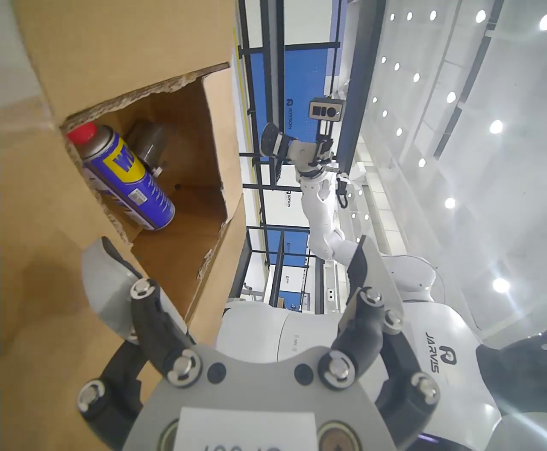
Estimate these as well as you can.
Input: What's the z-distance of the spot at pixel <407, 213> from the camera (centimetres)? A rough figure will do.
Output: The depth is 529 centimetres.
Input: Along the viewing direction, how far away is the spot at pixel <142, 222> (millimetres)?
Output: I'd estimate 318 millimetres.
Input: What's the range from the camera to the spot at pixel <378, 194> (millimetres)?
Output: The spot at pixel <378, 194> sits about 5954 millimetres away.
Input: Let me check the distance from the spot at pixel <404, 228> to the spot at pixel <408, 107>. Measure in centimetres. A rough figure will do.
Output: Around 301 centimetres.
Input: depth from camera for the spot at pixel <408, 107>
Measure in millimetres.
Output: That's 4770 millimetres.
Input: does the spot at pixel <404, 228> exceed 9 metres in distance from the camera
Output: No
